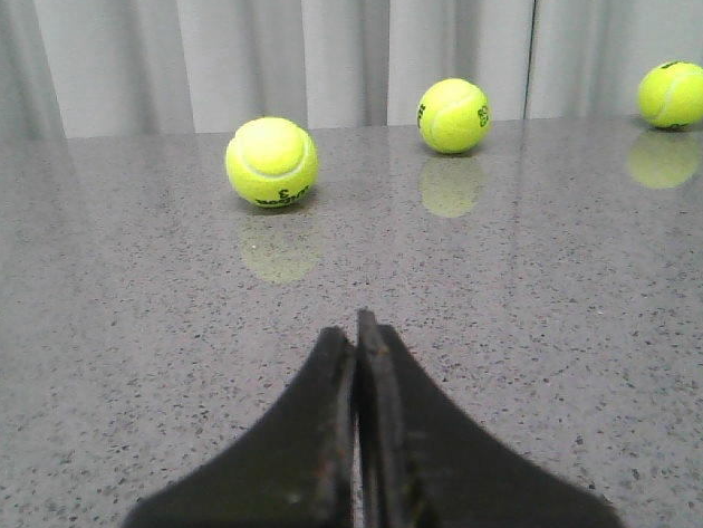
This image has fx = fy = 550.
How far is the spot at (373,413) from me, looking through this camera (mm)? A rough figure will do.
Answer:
Maybe 93 millimetres.
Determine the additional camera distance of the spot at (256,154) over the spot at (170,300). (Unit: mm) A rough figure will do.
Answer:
81 millimetres more distance.
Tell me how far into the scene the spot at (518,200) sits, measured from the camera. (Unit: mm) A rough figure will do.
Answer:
About 419 millimetres from the camera.
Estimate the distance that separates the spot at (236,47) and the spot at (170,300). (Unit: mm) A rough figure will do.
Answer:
That's roughly 392 millimetres.
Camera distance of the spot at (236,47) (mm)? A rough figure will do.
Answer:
Roughly 607 millimetres from the viewpoint.
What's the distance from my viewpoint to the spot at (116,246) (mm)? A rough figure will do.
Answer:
Roughly 393 millimetres from the viewpoint.
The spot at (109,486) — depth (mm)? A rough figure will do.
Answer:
It's roughly 203 millimetres from the lens.
